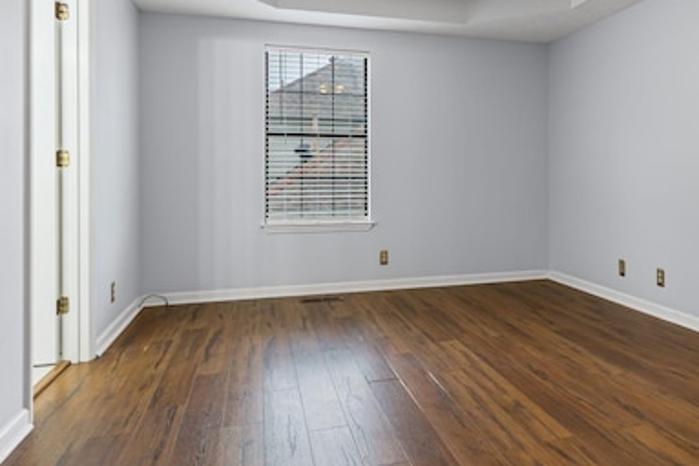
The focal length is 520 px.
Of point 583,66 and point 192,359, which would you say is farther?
point 583,66

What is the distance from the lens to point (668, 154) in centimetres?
348

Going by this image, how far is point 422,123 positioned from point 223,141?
69.9 inches

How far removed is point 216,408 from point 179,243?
225 centimetres

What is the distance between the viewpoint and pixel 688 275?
11.1ft

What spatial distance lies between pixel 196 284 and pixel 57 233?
1.54 m

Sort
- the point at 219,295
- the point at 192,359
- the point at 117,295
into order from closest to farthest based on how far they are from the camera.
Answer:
the point at 192,359, the point at 117,295, the point at 219,295

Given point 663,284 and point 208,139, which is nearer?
point 663,284

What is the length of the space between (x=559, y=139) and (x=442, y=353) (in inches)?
108

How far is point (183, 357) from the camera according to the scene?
3326 millimetres

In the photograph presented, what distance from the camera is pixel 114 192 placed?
3737 mm

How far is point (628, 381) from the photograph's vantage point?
8.65ft

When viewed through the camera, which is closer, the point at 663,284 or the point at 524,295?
the point at 663,284

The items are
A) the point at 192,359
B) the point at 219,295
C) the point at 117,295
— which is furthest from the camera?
the point at 219,295

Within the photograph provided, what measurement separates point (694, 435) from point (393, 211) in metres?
3.13

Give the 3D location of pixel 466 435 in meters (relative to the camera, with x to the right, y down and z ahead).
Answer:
(0.49, 0.82, 2.20)

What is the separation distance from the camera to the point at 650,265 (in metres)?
3.75

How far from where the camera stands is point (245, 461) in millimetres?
2136

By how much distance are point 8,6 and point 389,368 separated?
240cm

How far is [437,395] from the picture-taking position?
2.60 meters

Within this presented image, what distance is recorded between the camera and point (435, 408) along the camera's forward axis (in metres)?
2.47

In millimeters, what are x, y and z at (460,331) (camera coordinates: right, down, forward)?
(769, 659, 3578)

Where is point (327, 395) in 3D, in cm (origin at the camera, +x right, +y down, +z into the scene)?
(-9, 77, 267)
